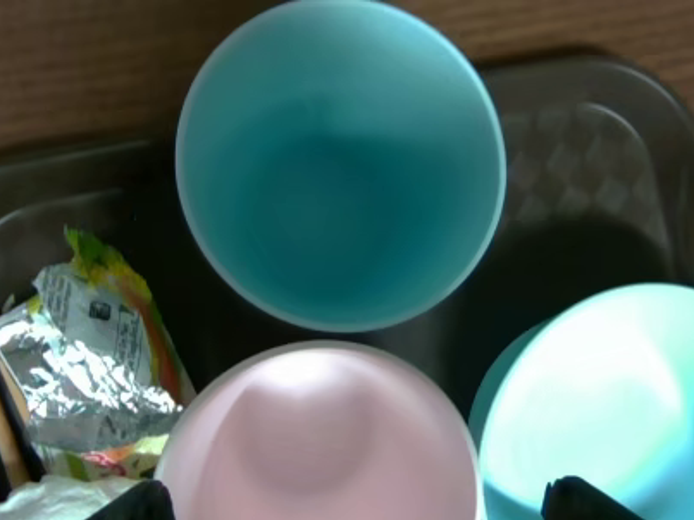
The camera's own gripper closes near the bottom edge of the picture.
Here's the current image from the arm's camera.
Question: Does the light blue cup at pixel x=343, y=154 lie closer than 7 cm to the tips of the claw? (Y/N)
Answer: N

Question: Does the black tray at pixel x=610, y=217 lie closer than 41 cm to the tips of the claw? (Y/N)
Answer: Y

